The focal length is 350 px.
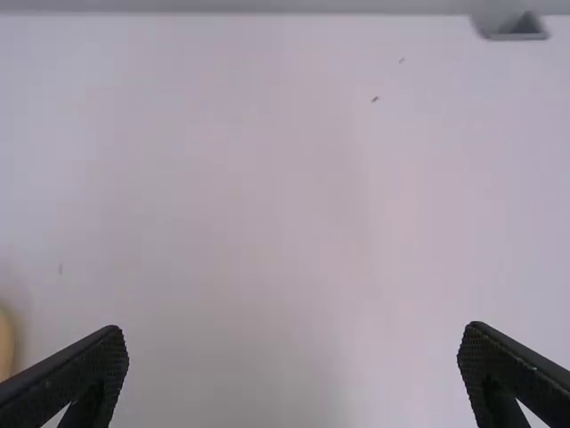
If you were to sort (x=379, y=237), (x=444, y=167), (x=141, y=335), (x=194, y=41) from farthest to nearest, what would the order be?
(x=194, y=41) → (x=444, y=167) → (x=379, y=237) → (x=141, y=335)

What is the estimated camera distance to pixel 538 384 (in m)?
0.066

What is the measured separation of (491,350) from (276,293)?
0.115 metres

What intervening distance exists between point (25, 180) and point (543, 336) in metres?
0.297

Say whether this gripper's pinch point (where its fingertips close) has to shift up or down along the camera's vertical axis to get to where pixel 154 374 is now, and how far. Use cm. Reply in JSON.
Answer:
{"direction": "down", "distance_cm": 3.8}

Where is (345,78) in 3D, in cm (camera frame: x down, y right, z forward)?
(-10.1, 3.8, 25.1)

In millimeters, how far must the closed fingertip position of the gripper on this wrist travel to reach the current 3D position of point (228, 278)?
93

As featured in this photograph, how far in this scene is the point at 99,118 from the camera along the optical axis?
0.697ft

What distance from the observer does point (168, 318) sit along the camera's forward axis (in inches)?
6.67

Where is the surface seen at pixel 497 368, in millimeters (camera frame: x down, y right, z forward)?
(34, 46, 78)

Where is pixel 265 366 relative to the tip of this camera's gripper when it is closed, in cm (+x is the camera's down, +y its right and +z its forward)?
(3.7, -1.3, 7.1)

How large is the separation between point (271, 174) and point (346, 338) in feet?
0.334

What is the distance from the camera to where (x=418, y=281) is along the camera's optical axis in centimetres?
19.3

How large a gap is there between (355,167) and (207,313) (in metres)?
0.123

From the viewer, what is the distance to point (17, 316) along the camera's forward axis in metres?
0.162

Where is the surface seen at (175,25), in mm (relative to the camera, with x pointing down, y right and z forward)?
(-141, -87, 253)

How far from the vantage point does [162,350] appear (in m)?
0.163

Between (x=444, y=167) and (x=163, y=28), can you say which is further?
(x=163, y=28)

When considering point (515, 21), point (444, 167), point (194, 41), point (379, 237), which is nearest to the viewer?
point (379, 237)

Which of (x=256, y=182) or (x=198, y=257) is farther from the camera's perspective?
(x=256, y=182)

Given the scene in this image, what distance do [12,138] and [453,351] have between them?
27.3cm

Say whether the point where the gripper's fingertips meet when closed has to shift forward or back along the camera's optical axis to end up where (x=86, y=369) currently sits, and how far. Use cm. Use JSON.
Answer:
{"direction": "back", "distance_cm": 1.8}

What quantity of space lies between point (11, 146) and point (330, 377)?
0.217 m

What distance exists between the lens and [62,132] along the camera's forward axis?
20.6 cm

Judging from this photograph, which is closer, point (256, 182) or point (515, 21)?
point (256, 182)

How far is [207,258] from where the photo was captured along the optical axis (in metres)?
0.184

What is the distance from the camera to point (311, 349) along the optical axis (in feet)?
0.562
